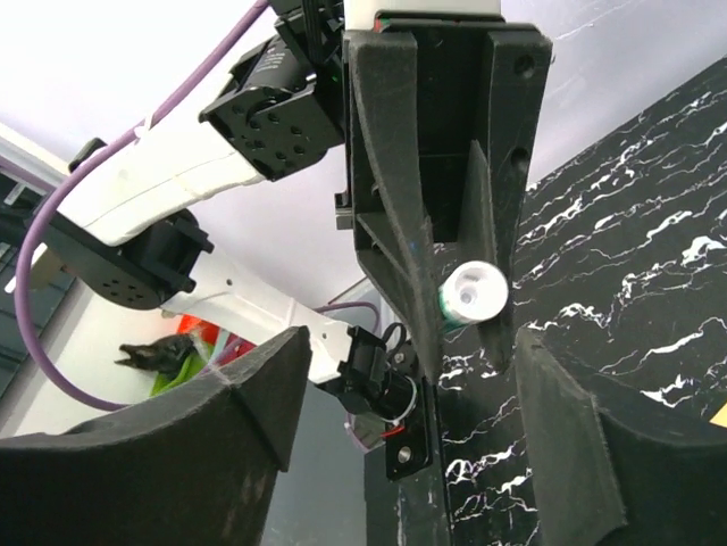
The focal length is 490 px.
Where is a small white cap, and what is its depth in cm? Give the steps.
Position in the image: (476, 284)
Edge pixels: (441, 292), (508, 292)
Apparent size = 508 - 441 = 67 px
Physical size: about 2.2 cm
Depth = focal length * physical size / apparent size = 490 * 2.2 / 67 = 16.1 cm
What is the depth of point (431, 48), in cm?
17.5
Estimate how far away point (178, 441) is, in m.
0.071
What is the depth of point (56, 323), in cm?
217.3
